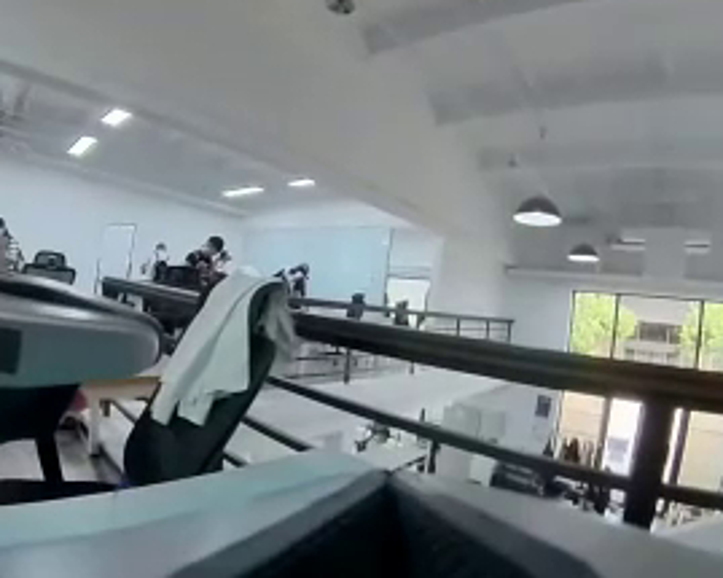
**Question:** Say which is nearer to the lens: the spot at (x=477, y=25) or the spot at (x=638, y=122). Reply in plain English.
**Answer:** The spot at (x=477, y=25) is closest.

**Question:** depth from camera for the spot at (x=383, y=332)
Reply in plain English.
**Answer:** Maybe 1.04m.

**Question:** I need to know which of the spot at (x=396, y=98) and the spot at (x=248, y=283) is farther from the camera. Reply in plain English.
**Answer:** The farther one is the spot at (x=396, y=98).

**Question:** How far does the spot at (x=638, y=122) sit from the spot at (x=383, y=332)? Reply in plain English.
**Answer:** roughly 4.92m

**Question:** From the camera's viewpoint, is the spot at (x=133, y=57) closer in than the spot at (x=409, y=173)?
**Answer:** yes

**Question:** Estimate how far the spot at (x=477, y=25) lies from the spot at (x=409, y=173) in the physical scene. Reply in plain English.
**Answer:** roughly 1.98m

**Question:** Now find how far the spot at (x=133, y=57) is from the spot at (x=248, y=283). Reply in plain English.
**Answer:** Close to 2.53m.

